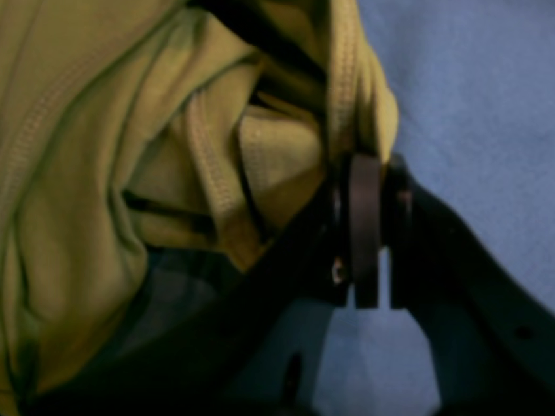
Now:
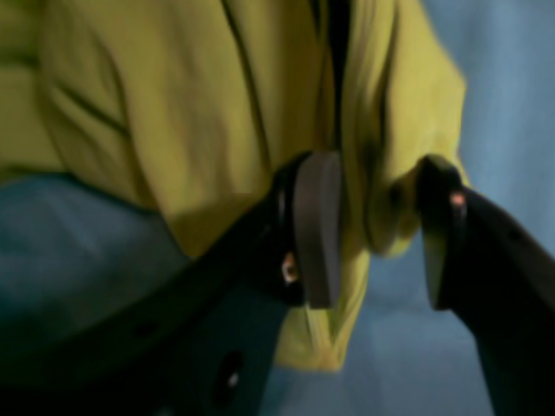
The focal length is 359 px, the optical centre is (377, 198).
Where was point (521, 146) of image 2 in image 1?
out of view
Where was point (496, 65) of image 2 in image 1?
out of view
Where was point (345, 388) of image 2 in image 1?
out of view
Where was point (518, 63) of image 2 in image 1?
out of view
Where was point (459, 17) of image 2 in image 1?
out of view
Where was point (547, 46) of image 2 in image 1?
out of view
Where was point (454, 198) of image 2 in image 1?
on the gripper
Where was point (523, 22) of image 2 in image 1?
out of view
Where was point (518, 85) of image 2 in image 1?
out of view
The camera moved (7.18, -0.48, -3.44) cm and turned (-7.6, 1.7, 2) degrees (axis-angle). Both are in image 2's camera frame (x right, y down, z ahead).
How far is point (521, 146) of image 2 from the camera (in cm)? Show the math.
Match in image 1: out of view, so can't triangulate
Depth: about 20.9 cm
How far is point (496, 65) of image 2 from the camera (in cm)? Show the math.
Match in image 1: out of view, so can't triangulate
Depth: about 20.7 cm
